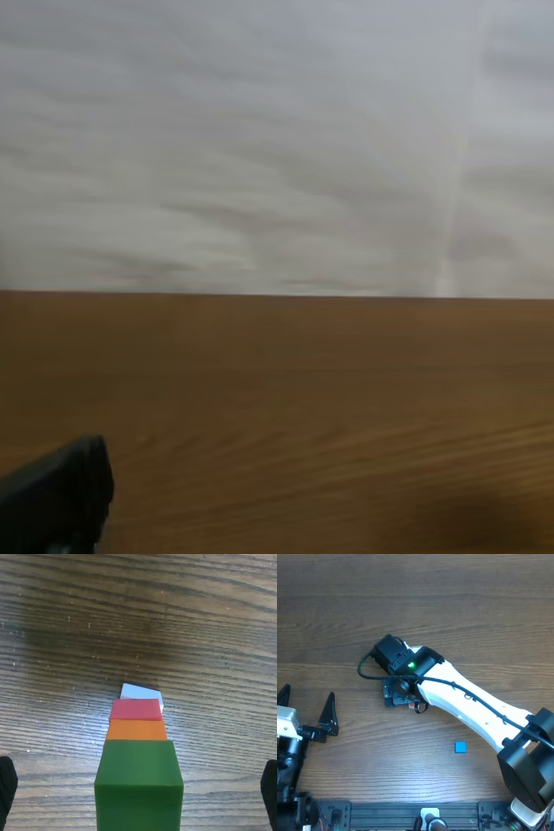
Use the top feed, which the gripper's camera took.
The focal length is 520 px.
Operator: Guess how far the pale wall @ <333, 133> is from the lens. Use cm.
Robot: 60.0 cm
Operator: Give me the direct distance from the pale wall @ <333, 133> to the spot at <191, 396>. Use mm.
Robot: 331 mm
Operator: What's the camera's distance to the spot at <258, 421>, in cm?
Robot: 44.2 cm
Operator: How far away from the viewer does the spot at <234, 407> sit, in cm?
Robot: 46.1 cm
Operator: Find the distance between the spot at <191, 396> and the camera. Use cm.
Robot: 47.3 cm
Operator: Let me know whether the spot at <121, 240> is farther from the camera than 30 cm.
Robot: yes
